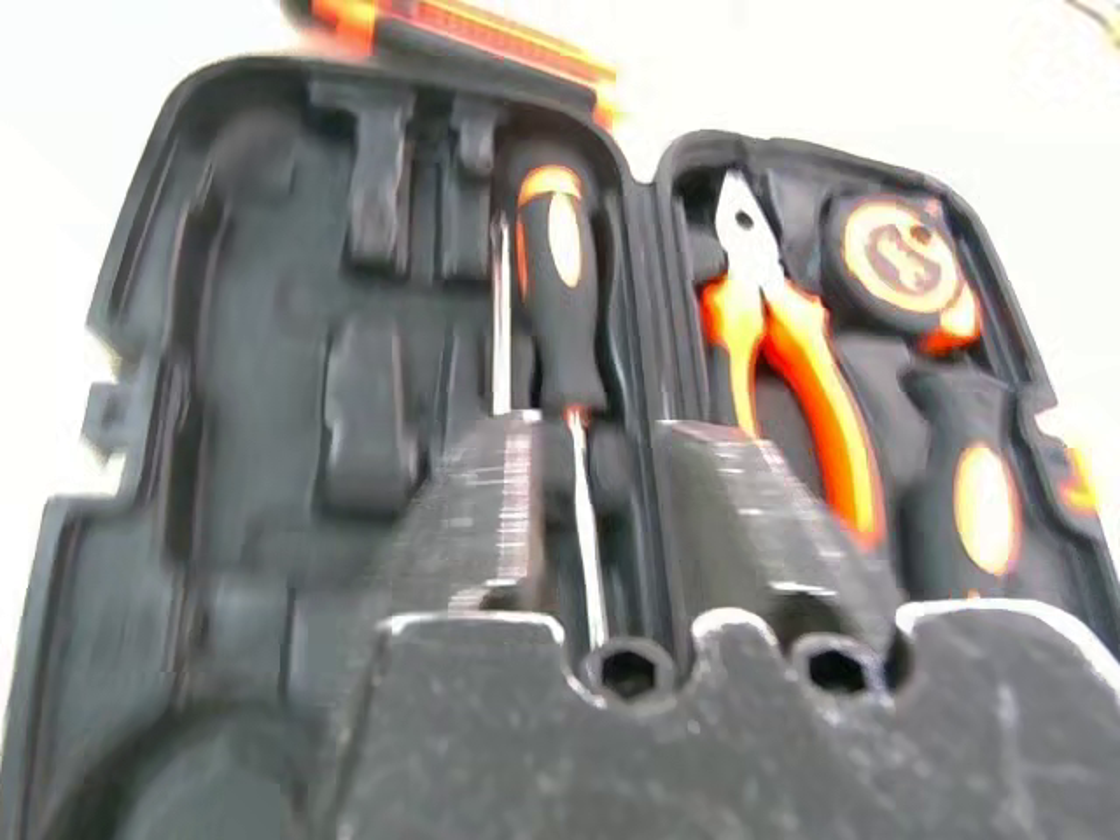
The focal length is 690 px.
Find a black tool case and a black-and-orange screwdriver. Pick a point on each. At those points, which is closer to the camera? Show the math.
Black tool case: at (282, 639), depth ≈ 14.6 cm
Black-and-orange screwdriver: at (553, 237), depth ≈ 20.4 cm
Comparison: 14.6 < 20.4
Answer: black tool case
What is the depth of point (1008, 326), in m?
0.234
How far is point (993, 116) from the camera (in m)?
0.346
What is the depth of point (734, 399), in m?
0.193
